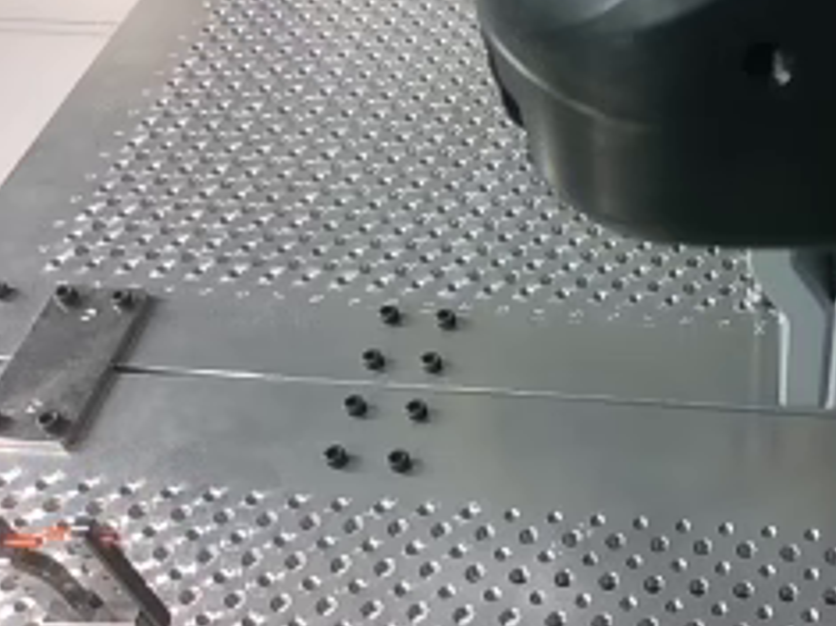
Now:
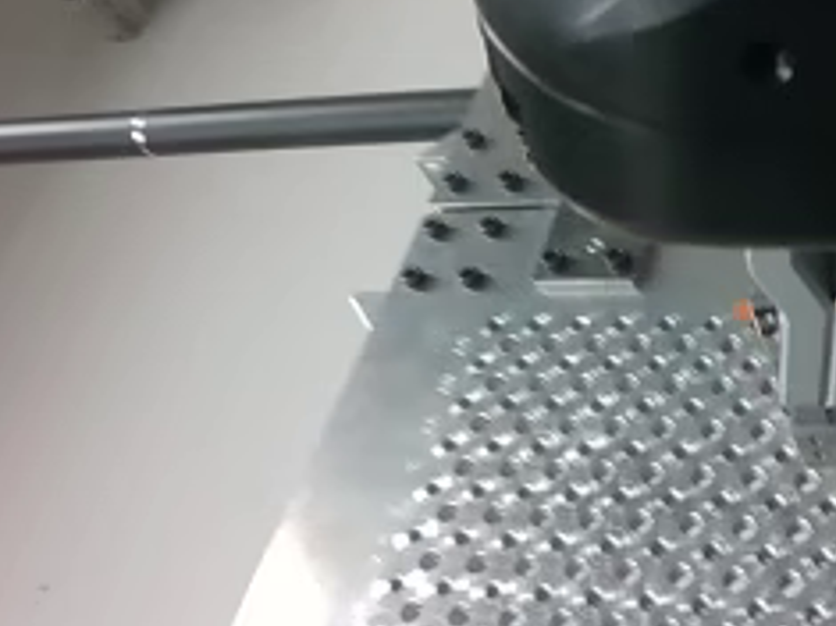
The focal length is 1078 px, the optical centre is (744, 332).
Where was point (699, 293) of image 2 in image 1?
[116, 459]
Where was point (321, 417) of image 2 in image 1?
out of view
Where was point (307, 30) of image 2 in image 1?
out of view
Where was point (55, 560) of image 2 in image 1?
out of view
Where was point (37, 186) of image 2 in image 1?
out of view
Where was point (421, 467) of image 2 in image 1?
out of view
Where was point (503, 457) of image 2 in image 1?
out of view
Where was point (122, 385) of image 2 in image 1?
out of view
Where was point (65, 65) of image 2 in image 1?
out of view
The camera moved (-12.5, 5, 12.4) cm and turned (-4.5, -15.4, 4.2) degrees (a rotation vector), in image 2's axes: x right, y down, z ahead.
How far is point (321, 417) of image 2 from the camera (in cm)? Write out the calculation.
Same point in image 1: out of view, so can't triangulate
Estimated depth ≈ 145.5 cm
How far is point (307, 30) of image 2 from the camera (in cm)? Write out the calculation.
Same point in image 1: out of view, so can't triangulate
Estimated depth ≈ 196.8 cm
